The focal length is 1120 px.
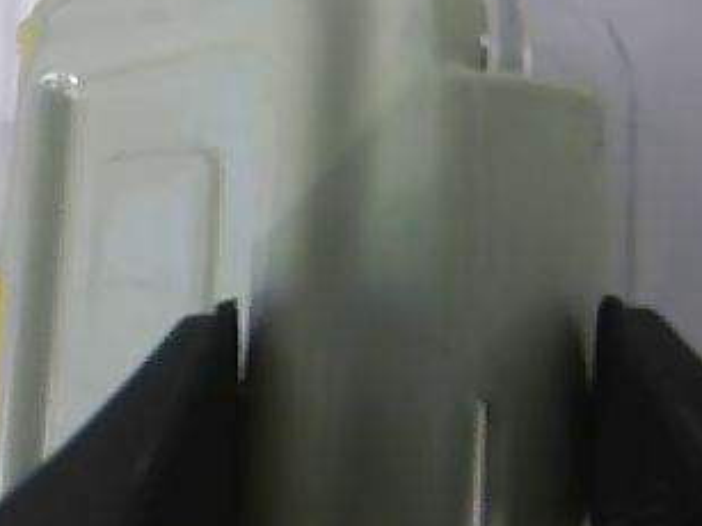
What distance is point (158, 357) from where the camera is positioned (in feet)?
0.346

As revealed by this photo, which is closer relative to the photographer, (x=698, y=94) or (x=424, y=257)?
(x=424, y=257)

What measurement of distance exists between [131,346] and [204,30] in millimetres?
43

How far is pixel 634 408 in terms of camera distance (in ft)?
0.326

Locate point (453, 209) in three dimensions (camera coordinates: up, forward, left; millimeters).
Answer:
(5, 103, -9)

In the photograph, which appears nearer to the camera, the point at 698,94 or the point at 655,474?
the point at 655,474

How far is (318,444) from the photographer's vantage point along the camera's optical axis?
107 millimetres

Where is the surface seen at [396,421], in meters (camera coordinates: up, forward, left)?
(-0.014, 0.104, -0.004)

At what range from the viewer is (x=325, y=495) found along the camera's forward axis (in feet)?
0.348

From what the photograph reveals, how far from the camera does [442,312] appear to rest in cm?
10.3

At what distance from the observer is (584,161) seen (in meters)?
0.113

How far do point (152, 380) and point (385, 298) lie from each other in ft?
0.072

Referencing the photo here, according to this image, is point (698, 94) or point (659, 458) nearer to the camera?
point (659, 458)

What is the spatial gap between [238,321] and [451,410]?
26 mm

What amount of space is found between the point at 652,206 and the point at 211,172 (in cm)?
6.5

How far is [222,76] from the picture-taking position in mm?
126

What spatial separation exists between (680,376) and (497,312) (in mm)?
17

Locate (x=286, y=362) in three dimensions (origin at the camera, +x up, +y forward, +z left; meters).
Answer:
(-0.009, 0.109, 0.006)

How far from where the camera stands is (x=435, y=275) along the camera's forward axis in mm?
103

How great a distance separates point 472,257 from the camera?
0.339ft

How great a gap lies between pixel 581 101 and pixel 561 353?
0.084 ft
